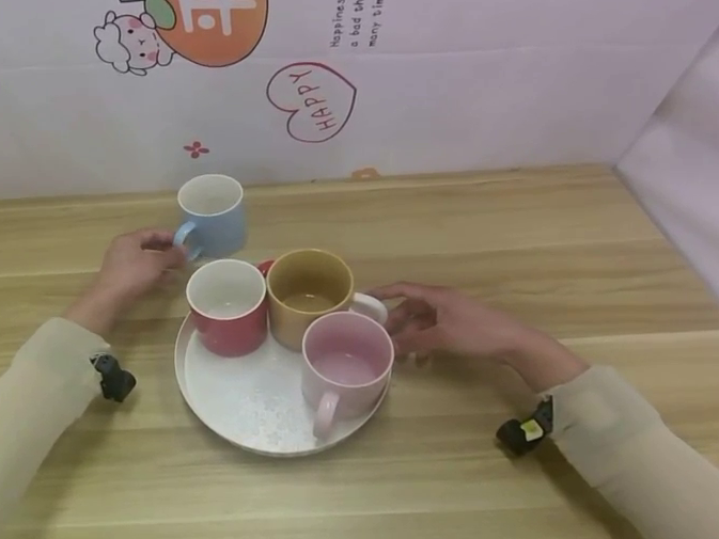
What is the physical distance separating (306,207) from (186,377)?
324 mm

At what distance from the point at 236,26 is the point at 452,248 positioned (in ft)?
1.35

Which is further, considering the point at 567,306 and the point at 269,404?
the point at 567,306

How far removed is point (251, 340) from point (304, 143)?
1.030ft

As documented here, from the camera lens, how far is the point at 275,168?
719 mm

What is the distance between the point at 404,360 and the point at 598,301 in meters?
0.25

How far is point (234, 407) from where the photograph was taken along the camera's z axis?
513 millimetres

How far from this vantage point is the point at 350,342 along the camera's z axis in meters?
0.51

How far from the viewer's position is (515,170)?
82.0cm

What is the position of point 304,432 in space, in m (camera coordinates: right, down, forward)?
(-0.055, 0.174, 0.510)

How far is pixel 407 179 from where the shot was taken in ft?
2.60

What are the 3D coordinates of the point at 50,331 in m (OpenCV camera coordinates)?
(-0.271, 0.064, 0.412)

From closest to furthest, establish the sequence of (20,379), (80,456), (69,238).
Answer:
(20,379)
(80,456)
(69,238)

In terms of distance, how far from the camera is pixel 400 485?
20.10 inches

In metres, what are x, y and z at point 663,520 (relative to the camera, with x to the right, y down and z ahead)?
(0.210, 0.197, 0.443)

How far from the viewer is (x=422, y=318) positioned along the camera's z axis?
58.7cm

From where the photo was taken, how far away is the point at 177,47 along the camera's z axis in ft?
1.70

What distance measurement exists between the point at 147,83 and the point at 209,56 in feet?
0.28

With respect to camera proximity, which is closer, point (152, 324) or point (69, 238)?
point (152, 324)

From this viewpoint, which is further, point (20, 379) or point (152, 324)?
point (152, 324)

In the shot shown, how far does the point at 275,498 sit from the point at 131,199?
19.24 inches

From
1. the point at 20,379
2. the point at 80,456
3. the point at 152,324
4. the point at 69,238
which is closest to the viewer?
the point at 20,379

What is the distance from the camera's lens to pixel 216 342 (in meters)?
0.53
